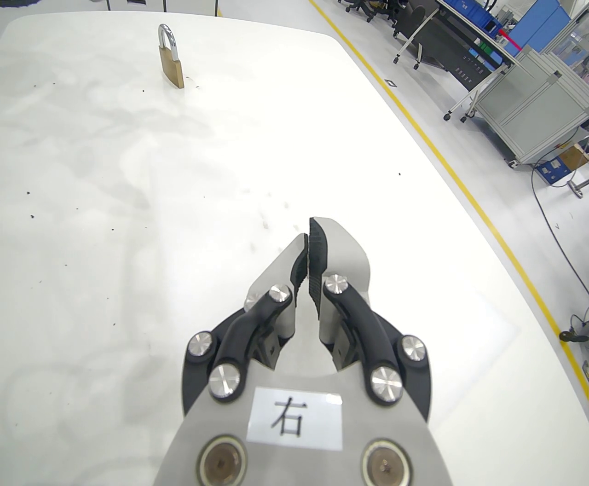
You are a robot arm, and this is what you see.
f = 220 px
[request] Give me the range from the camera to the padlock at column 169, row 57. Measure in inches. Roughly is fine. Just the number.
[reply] 10
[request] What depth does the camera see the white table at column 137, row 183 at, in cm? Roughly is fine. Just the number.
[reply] 21
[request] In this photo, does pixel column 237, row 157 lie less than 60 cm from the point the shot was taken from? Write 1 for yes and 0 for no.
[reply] 1
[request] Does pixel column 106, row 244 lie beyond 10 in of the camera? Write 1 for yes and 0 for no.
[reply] 0
